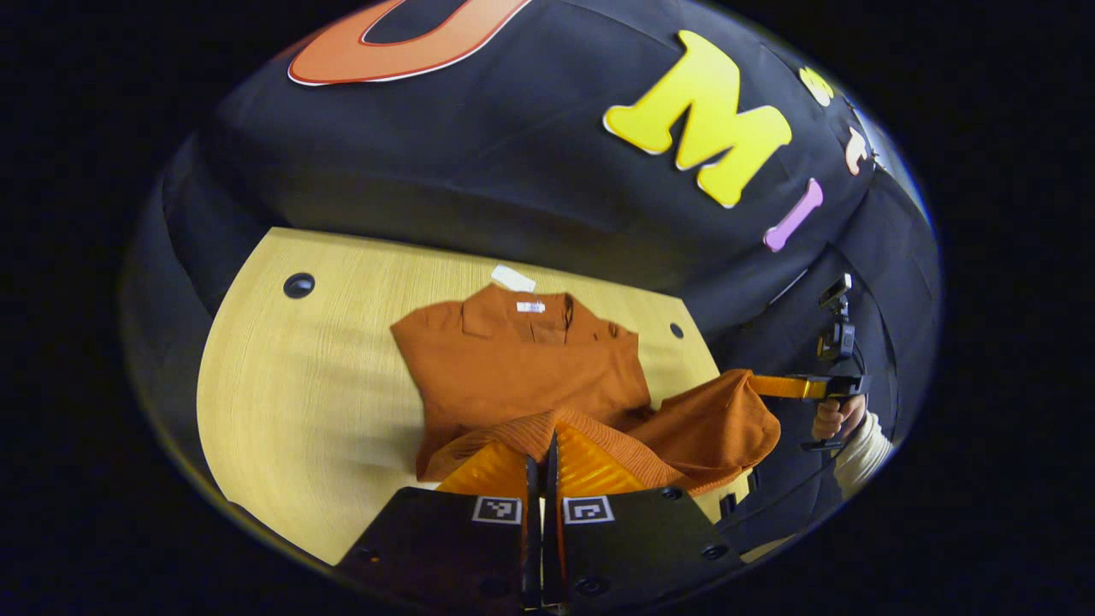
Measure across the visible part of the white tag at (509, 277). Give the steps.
Physical size ≈ 9.0 cm
Edge pixels: (494, 270), (533, 290)
Size in pixels = √((533 - 494)² + (290 - 270)²) = 44 px
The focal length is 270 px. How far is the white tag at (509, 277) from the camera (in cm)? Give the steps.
Depth = focal length × physical size / size in pixels = 270 × 9.0 / 44 = 55.2 cm
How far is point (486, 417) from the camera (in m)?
0.320
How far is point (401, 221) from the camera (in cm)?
38.6
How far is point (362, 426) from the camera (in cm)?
25.0
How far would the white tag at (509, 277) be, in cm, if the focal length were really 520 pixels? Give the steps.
Depth = focal length × physical size / size in pixels = 520 × 9.0 / 44 = 106.4 cm
